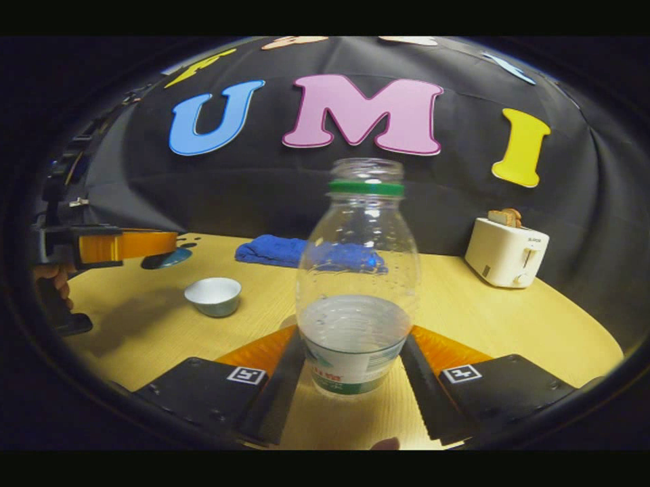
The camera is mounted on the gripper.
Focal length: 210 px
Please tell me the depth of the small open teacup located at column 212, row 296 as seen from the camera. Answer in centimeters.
27.7 centimetres

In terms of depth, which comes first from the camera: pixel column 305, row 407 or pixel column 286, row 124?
pixel column 305, row 407

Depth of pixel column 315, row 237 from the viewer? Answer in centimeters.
10.0 centimetres

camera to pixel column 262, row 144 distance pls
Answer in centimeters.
47.4 centimetres

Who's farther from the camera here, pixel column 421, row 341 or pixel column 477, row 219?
pixel column 477, row 219

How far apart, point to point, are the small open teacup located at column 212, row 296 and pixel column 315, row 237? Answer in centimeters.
26.8 centimetres

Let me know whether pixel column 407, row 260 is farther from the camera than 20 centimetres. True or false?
false

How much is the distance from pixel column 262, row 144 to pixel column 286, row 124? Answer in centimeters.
9.2 centimetres

